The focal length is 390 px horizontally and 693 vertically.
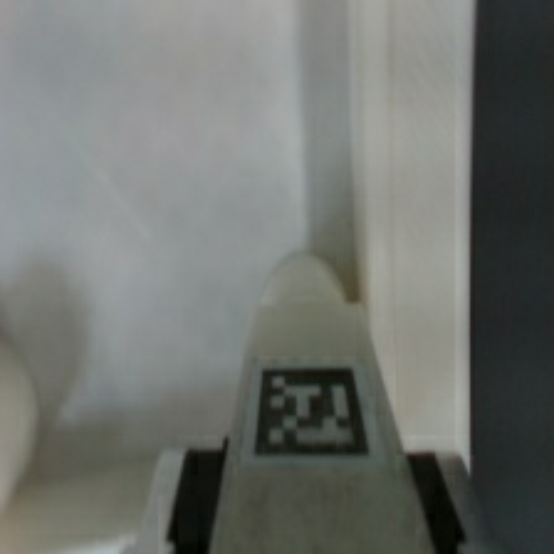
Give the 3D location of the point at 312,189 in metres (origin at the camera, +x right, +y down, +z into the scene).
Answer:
(0.011, -0.016, 0.130)

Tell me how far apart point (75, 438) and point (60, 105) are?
6.8 centimetres

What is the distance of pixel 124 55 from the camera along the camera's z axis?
12.5 centimetres

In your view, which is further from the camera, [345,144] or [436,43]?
[345,144]

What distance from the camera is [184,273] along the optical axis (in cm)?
13.5

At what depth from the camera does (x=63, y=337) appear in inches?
5.50

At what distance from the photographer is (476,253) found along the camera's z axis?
0.442 feet

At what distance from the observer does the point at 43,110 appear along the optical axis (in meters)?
0.13

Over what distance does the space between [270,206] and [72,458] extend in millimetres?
92

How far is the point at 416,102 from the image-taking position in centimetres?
10.1

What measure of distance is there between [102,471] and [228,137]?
0.08m

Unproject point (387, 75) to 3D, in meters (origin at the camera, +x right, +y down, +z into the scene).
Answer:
(0.027, -0.028, 0.099)

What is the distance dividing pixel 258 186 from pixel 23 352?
9.1 centimetres

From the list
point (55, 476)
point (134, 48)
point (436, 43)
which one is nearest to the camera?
point (436, 43)

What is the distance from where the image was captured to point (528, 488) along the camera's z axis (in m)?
0.15

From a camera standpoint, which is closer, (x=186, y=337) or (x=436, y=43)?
(x=436, y=43)

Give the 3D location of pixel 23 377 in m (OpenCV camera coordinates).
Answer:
(-0.091, 0.021, 0.138)

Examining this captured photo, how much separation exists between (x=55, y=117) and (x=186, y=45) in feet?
0.15

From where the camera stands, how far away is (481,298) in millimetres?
137

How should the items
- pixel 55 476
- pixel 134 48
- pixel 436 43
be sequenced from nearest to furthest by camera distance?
pixel 436 43 < pixel 134 48 < pixel 55 476

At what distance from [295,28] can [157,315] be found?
2.84 inches

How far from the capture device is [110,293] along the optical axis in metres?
0.14

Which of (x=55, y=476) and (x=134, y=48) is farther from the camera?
(x=55, y=476)
